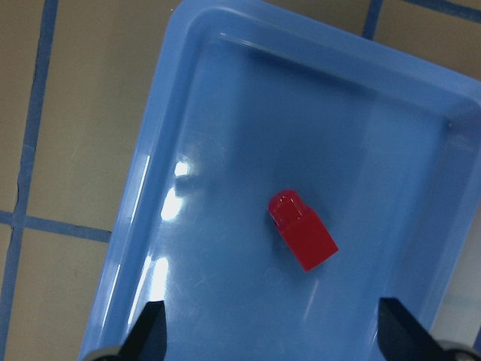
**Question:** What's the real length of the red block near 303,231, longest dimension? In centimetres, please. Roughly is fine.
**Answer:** 6

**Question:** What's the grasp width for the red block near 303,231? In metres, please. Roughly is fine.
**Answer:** 0.03

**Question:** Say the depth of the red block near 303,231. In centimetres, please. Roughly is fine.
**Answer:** 25

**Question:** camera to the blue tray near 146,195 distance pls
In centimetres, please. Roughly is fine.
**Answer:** 25

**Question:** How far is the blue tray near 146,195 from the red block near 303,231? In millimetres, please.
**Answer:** 114

